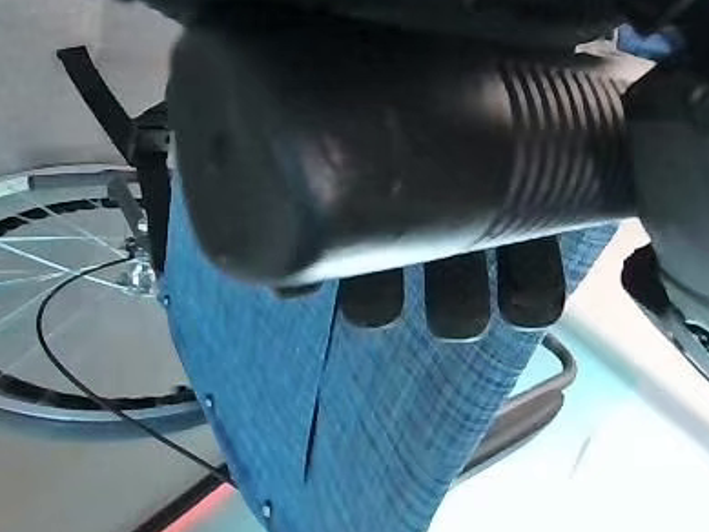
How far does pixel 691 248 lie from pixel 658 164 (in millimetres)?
12

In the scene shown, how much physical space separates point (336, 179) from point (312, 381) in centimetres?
22.6

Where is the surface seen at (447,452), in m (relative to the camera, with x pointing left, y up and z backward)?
(-0.036, -0.070, -0.210)

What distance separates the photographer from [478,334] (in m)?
0.138

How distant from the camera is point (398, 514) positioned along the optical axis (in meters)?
0.235

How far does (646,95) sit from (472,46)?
0.072ft

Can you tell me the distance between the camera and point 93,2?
74.3 cm

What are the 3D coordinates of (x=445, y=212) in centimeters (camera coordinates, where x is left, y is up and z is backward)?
(-1.1, 0.6, -6.4)

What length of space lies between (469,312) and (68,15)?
0.783 metres

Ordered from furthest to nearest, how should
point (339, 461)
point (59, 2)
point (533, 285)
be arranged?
point (59, 2) → point (339, 461) → point (533, 285)

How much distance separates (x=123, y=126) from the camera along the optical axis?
800 mm

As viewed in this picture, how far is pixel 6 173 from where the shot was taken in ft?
2.701

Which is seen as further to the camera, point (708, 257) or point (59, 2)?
point (59, 2)

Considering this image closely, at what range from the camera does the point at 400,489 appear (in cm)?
23.2

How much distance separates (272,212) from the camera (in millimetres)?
62

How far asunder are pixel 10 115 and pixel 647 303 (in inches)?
34.04

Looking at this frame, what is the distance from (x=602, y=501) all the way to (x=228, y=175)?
1.758 meters

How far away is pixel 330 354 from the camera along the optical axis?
0.846 feet

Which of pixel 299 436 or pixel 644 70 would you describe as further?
pixel 299 436

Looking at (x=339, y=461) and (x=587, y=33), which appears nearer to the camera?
(x=587, y=33)

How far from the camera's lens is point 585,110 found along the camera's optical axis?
0.223 ft

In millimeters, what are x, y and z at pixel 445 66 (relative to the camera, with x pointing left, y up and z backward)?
(-11, 23, -63)

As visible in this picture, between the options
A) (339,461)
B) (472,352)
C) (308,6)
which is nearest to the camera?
(308,6)
